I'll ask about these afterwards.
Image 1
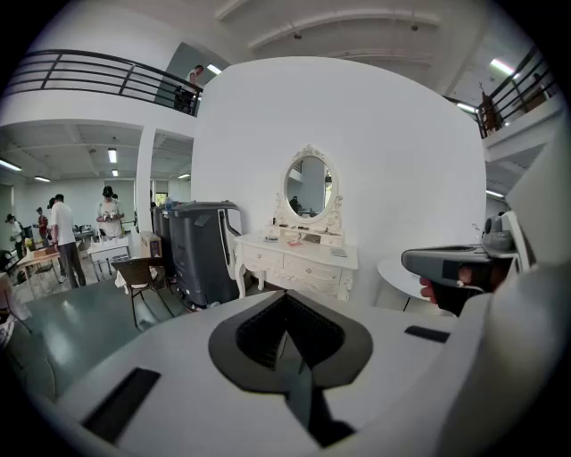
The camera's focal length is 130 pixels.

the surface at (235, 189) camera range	1.61 m
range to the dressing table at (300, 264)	0.88 m
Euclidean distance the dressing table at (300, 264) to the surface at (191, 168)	2.69 m
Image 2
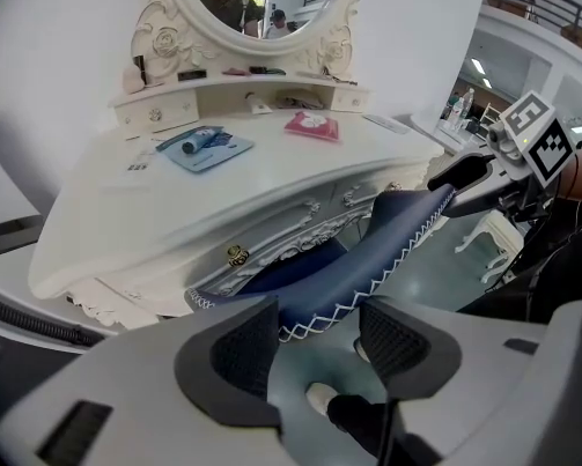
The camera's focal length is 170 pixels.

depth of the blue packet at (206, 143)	0.25 m
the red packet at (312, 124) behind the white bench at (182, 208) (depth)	0.12 m
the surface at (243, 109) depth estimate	0.39 m
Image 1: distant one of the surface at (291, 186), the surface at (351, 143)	the surface at (291, 186)
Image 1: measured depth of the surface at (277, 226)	1.28 m
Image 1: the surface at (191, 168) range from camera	2.16 m
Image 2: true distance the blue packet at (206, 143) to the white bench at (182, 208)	0.14 m
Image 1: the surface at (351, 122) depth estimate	0.91 m
